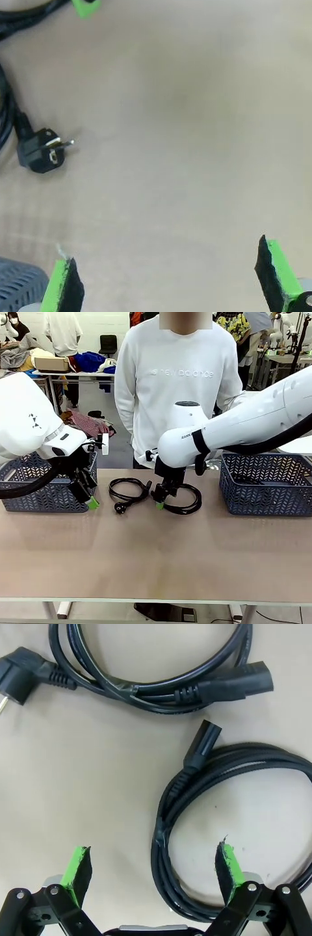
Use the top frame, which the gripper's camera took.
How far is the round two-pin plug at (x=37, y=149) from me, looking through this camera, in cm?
Approx. 27.2 centimetres
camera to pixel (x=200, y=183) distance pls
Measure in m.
Approx. 0.295 metres
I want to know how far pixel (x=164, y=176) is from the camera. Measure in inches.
Approx. 11.7 inches
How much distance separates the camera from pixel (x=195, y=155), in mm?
Approx. 297 millimetres
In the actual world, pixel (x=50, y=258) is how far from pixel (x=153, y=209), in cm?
Approx. 11.3 centimetres
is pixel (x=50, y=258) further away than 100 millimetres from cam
Yep
